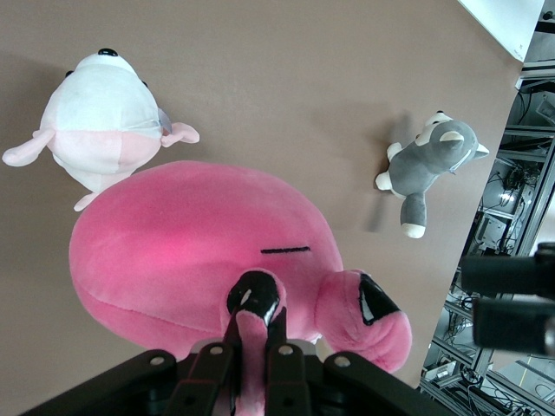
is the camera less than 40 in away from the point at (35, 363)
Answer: Yes.
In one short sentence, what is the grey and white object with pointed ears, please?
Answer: It is a stuffed animal toy.
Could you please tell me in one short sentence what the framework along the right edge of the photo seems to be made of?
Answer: It seems to be made of metal.
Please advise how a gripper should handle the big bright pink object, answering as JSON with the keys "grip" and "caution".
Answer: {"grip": "Close gently around a soft part of the body", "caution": "Avoid pulling hard on the seams or limbs"}
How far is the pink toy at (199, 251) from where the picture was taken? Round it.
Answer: Approximately 7 in.
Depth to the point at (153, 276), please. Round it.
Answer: Approximately 7 in.
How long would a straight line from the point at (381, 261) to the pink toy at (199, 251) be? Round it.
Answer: Approximately 29 in.
